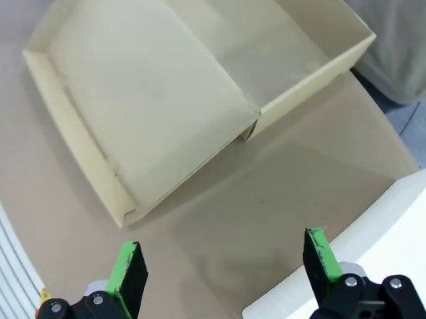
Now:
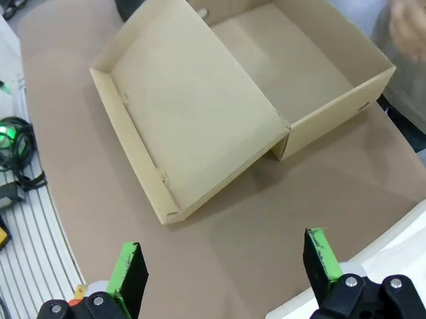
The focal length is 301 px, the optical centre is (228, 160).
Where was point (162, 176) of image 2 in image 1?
[114, 169]
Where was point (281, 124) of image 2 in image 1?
[249, 108]
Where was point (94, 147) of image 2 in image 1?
[36, 140]
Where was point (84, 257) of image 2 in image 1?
[43, 266]
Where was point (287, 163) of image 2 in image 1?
[254, 142]
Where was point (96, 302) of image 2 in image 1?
on the gripper
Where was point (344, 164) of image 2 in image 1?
[315, 141]
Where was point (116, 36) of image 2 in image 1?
[50, 10]
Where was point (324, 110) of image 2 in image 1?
[298, 89]
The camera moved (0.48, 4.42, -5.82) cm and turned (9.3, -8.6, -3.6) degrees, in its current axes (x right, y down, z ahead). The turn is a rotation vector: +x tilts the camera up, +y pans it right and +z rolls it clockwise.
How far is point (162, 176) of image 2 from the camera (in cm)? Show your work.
In image 1: (114, 169)
Lens distortion: too large to triangulate
Depth ≈ 47.0 cm
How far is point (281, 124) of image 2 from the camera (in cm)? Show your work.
In image 1: (249, 108)
Lens distortion: small
Without the rotation = (249, 108) rotated by (-9.3, 8.6, 3.6) degrees = (296, 160)
Disparity in y = 160 - 124 = 36 px
Pixels from centre = 160 - 160 = 0 px
Depth = (focal length × move down - pixels from centre × move ahead) / disparity = (301 × 4.42 - 0 × (-5.82)) / 36 = (1330.42 - 0) / 36 = 1330.42 / 36 = 37.0 cm
